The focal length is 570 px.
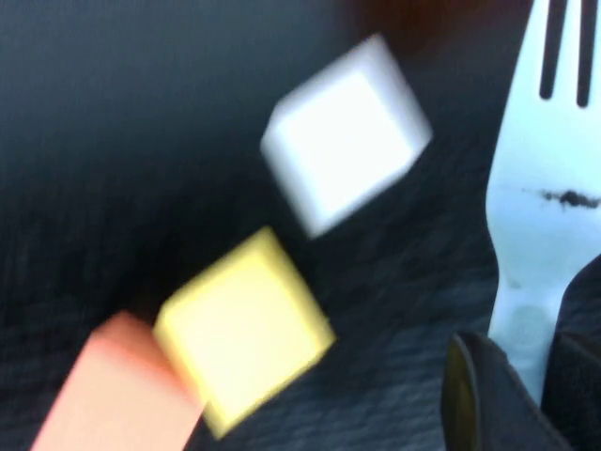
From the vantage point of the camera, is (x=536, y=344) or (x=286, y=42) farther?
(x=286, y=42)

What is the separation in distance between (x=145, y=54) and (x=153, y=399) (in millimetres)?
119

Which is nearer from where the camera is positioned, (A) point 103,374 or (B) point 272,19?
(A) point 103,374

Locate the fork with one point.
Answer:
(540, 236)

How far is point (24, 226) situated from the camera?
201 mm

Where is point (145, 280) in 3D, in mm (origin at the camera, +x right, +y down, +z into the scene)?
(-55, 17, 204)

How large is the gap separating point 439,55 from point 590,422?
6.15 inches

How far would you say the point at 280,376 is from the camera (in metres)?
0.171

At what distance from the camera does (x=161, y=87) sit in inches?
8.07

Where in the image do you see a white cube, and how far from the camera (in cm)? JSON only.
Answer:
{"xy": [343, 132], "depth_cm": 18.2}

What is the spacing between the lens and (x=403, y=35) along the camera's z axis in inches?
8.41

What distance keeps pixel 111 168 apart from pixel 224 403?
0.093 metres

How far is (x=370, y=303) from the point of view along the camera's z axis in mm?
214

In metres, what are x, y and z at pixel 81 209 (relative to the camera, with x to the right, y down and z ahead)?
(-0.077, -0.008, 0.203)

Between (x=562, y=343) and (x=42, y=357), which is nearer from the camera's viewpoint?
(x=562, y=343)

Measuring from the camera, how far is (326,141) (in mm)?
182

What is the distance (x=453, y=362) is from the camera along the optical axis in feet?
0.355

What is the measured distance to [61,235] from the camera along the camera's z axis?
0.662 feet

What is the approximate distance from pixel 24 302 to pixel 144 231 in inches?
1.87
